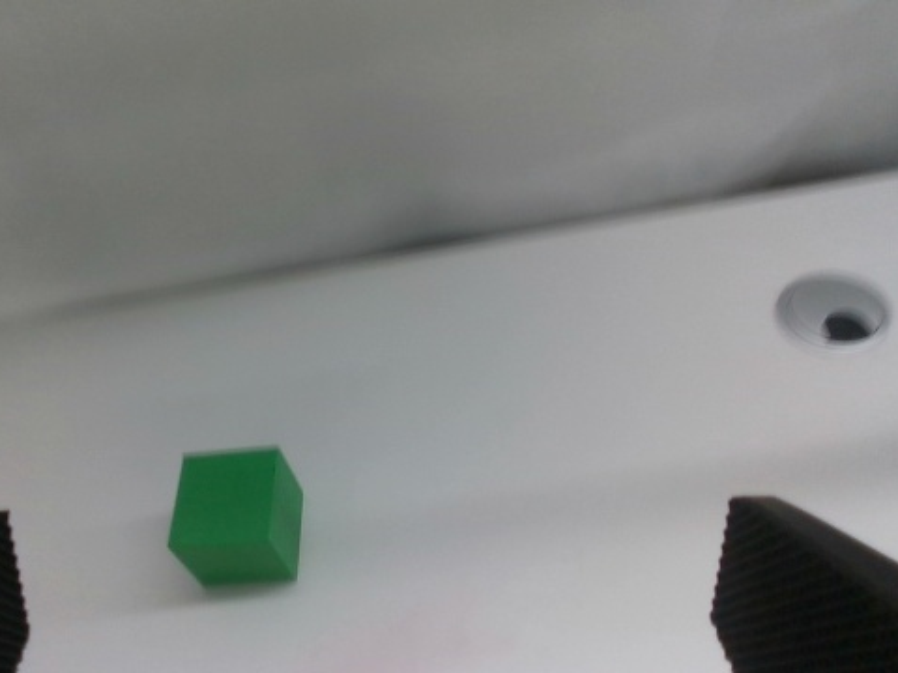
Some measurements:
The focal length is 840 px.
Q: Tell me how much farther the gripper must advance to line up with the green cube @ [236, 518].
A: Close to 9.5 in.
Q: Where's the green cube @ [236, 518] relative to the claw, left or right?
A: Left, that's it.
